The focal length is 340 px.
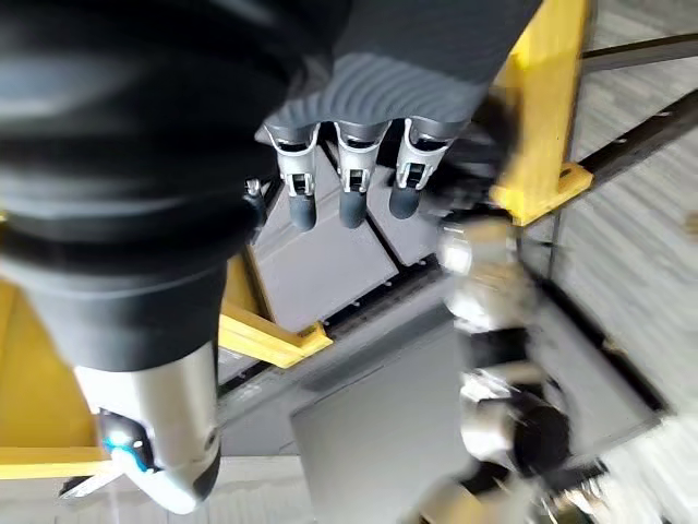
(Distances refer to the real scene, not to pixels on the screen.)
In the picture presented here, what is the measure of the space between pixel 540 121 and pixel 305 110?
256mm

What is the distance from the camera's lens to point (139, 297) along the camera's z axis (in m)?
0.060

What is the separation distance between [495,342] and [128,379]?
36.9 centimetres

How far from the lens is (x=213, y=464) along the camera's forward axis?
10.1cm

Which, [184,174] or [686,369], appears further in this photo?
[686,369]

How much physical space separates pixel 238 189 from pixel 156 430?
0.202ft

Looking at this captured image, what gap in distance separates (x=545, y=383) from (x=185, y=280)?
1.319 feet

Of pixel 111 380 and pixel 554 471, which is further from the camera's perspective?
pixel 554 471

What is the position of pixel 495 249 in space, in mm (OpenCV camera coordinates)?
(170, -31, 361)

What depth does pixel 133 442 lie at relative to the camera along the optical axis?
8.1cm

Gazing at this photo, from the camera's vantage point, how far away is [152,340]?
68 mm

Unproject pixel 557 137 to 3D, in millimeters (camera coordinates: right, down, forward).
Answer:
(186, -117, 286)

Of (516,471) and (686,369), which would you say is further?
(686,369)

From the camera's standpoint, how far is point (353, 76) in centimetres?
7.8

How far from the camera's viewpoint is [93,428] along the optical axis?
0.469 meters

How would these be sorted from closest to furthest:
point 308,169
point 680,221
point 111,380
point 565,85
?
point 111,380, point 308,169, point 565,85, point 680,221

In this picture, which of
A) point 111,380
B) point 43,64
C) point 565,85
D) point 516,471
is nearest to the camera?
point 43,64

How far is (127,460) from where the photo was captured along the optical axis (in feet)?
0.274

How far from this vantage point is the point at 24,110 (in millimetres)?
41

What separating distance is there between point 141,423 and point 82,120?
66 mm

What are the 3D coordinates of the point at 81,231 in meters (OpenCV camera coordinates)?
(-0.037, -0.007, 0.051)

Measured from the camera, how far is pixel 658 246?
1.042m

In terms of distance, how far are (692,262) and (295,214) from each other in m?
1.296
